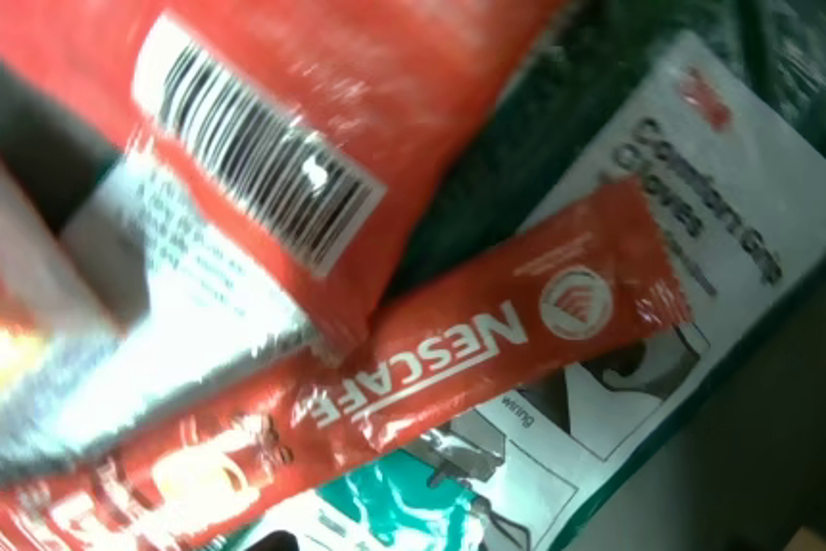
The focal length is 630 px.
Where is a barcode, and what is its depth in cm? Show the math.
Location: (292, 181)
Edge pixels: (140, 58), (354, 234)
Apparent size = sqrt((354 - 140)^2 + (234 - 58)^2) = 277 px
True size ≈ 4.4 cm
Distance from the camera = focal length * true size / apparent size = 630 * 4.4 / 277 = 10.0 cm
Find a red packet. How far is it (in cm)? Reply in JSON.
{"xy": [569, 294], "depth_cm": 13.0}
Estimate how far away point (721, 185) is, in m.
0.14
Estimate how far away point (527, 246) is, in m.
0.13
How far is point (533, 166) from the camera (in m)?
0.13
